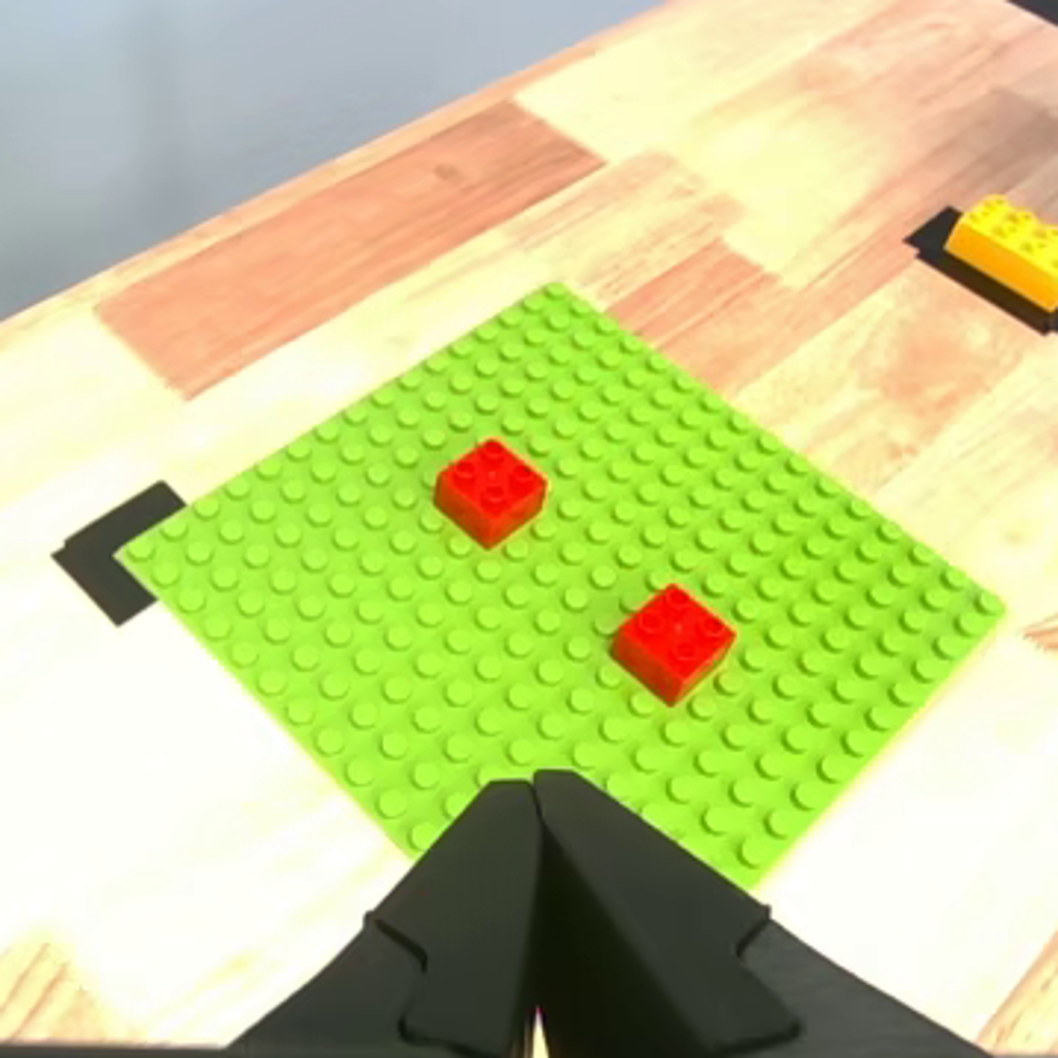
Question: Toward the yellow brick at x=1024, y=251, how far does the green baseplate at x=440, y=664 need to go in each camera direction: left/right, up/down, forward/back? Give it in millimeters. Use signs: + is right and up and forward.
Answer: 296, 200, 150

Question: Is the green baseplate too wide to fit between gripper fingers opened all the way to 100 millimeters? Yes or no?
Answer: Yes.

